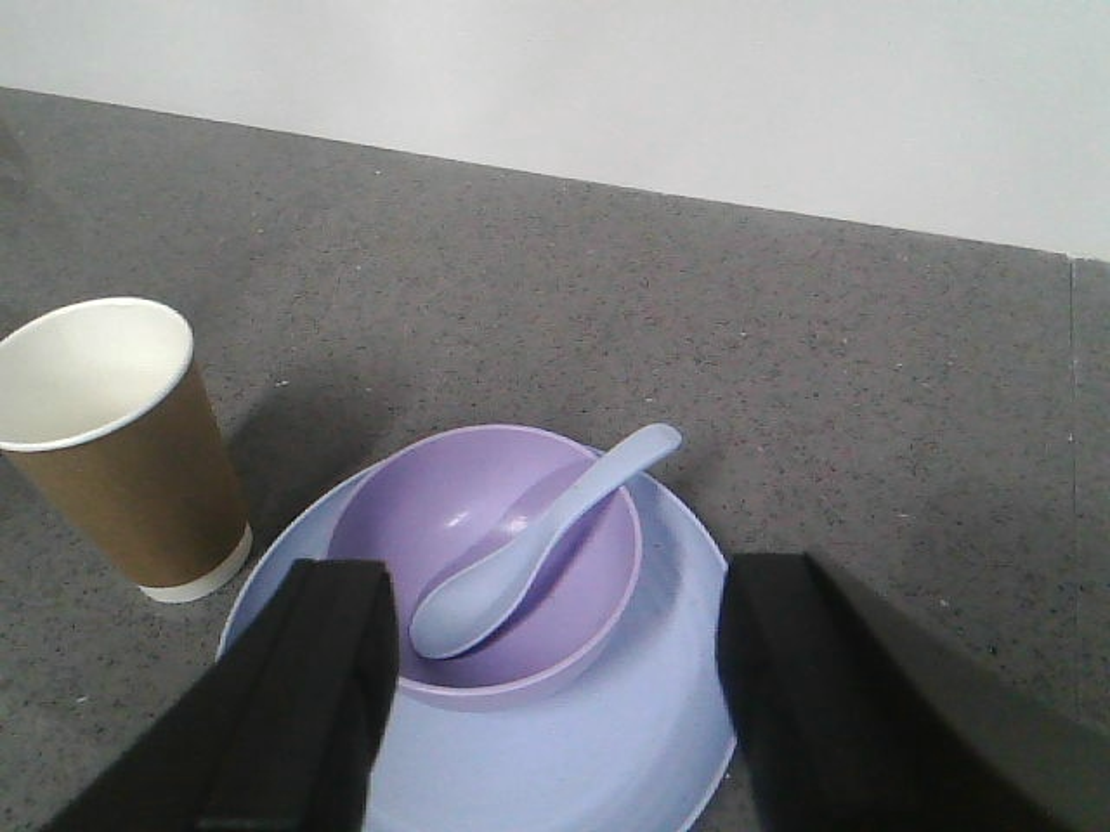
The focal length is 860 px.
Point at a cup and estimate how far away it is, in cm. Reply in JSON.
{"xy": [110, 429], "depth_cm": 32.8}
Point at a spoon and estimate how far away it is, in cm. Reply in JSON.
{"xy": [463, 607], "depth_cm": 39.1}
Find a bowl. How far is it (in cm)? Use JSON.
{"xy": [453, 494], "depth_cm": 42.2}
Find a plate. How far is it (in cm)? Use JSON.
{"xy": [626, 753], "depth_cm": 34.8}
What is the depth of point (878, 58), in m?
0.532
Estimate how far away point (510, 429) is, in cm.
40.8
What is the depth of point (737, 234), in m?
0.610
